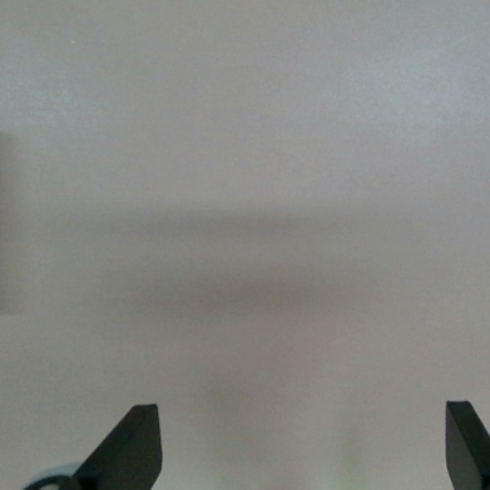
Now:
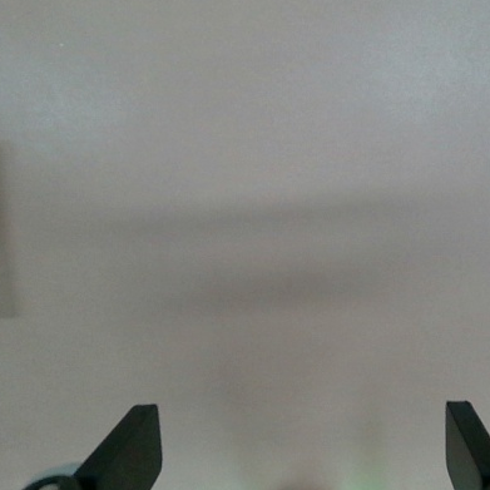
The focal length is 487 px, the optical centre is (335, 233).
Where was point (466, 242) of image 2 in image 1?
[459, 265]
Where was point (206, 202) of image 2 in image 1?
[207, 209]
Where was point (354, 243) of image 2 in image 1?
[350, 259]
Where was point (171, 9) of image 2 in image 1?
[188, 17]
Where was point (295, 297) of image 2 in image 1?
[288, 309]
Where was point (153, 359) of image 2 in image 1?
[138, 363]
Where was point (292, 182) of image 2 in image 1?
[295, 196]
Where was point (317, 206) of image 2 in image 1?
[318, 220]
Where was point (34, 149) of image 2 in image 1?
[33, 144]
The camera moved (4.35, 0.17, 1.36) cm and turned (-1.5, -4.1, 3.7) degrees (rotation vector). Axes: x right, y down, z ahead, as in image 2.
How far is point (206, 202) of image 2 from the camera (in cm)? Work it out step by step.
Match in image 1: (207, 209)
Lens distortion: small
Without the rotation = (207, 209) rotated by (1.5, 4.1, -3.7) degrees = (242, 204)
Disparity in x = 242 - 206 = 36 px
Pixels from centre = 242 - 335 = -93 px
Depth = (focal length * move right - pixels from centre * move ahead) / disparity = (487 * 4.35 - (-93) * 1.36) / 36 = (2118.45 - (-126.48)) / 36 = 2244.93 / 36 = 62.4 cm
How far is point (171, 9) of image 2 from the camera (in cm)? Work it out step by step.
Match in image 1: (188, 17)
Lens distortion: small
Without the rotation = (188, 17) rotated by (1.5, 4.1, -3.7) degrees = (210, 15)
Disparity in x = 210 - 171 = 39 px
Pixels from centre = 210 - 335 = -125 px
Depth = (focal length * move right - pixels from centre * move ahead) / disparity = (487 * 4.35 - (-125) * 1.36) / 39 = (2118.45 - (-170)) / 39 = 2288.45 / 39 = 58.7 cm
